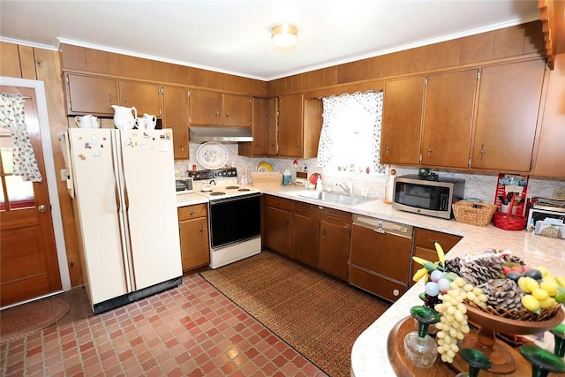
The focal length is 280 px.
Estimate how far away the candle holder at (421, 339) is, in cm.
88.0
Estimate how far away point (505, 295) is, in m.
0.791
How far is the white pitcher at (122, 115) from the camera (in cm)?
259.8
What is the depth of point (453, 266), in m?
0.940
